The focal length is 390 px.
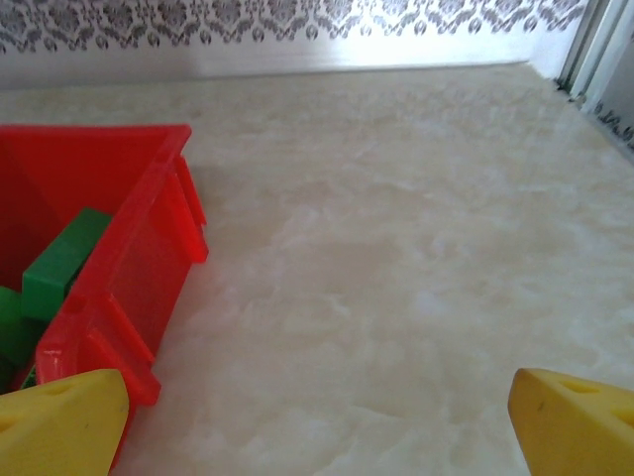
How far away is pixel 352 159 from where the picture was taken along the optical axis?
0.325 metres

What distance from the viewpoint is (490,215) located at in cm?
27.0

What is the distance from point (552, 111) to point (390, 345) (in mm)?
305

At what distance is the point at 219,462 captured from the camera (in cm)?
16.7

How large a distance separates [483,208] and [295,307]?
153 mm

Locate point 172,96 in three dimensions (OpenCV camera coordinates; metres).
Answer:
(-0.158, -0.159, 0.423)

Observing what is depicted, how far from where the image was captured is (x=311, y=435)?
6.84 inches

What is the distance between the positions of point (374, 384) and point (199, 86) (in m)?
0.385

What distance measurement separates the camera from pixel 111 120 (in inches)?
15.44

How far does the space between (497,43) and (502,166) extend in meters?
0.214

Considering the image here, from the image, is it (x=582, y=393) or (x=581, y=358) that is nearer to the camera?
(x=582, y=393)

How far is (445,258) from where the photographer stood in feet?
0.800

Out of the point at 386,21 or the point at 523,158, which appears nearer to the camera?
the point at 523,158

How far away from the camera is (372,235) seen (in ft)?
0.856

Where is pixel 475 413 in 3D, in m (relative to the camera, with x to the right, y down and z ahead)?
(0.073, 0.078, 0.177)

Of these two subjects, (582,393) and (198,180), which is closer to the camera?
(582,393)

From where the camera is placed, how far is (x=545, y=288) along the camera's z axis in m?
0.224

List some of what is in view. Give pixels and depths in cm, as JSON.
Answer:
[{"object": "tray wall", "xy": [128, 287], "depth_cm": 16.6}, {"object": "green lego", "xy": [59, 263], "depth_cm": 19.3}]
